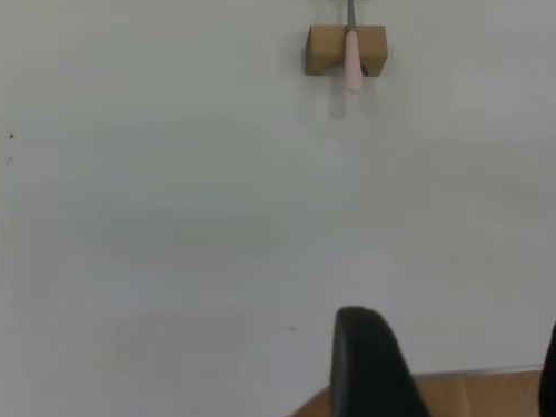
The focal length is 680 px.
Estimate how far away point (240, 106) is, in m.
0.538
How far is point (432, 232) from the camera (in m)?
0.490
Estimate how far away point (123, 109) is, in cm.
53.8
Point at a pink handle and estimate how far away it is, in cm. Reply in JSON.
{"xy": [354, 76], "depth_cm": 50.7}
